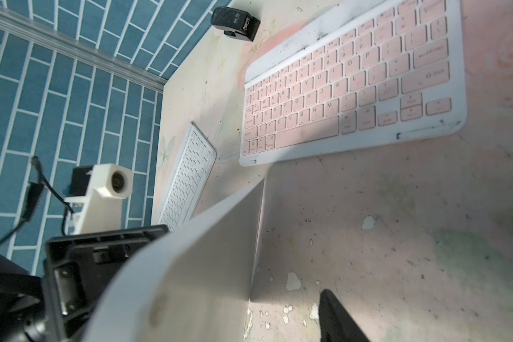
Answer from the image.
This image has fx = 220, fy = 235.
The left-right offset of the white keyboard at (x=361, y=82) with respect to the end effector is 3.8 in to the right.
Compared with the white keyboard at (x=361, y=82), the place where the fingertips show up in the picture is lower.
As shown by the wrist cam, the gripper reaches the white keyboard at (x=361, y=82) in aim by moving up.
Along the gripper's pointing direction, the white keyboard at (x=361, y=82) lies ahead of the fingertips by 6.2 in.
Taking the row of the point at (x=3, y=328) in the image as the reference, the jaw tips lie above it.
